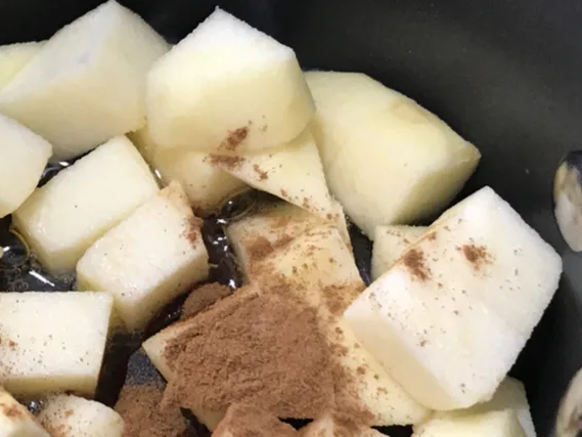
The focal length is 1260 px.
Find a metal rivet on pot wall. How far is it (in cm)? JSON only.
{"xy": [579, 200], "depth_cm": 18.5}
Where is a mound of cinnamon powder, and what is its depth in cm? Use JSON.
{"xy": [263, 359], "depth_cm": 19.1}
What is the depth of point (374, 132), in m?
0.205
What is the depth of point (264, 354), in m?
0.191
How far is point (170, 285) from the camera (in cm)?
20.5
